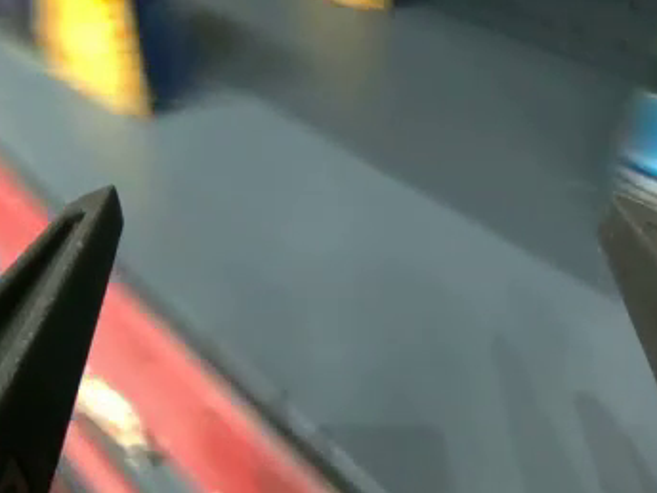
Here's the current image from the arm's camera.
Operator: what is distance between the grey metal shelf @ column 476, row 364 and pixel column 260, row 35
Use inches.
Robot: 10.5
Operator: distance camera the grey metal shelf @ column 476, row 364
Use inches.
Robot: 9.3
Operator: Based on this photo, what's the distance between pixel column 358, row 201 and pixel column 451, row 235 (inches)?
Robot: 1.8
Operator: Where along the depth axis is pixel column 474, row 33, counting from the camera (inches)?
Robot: 16.3
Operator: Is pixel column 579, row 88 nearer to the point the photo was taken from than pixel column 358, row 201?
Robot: no
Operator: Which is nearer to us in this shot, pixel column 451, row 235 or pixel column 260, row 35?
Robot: pixel column 451, row 235
